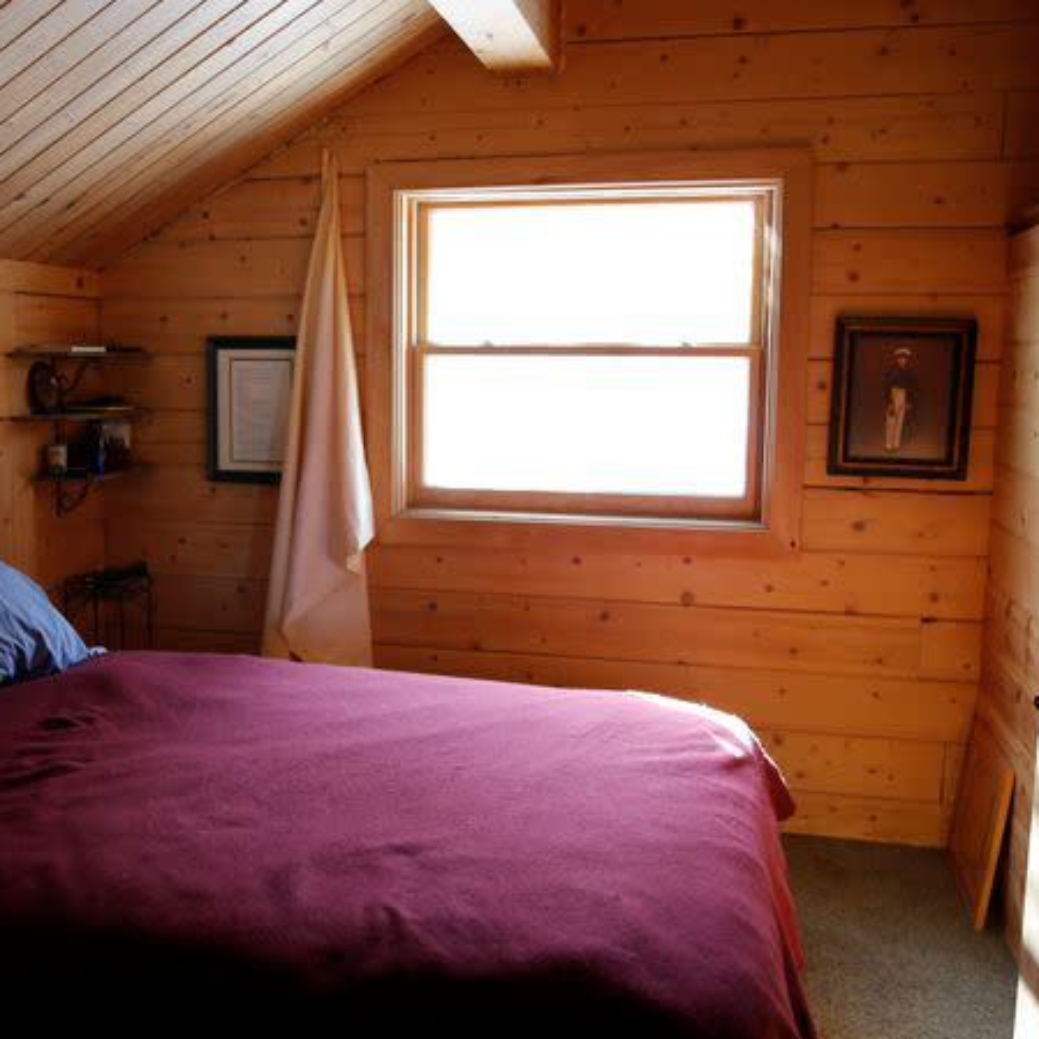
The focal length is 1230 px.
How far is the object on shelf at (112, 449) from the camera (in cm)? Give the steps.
Endpoints: (115, 418), (113, 474)
True size ≈ 17.6 cm
Apparent size = √((115 - 113)² + (474 - 418)²) = 56 px
Depth = focal length × true size / apparent size = 1230 × 17.6 / 56 = 386.6 cm
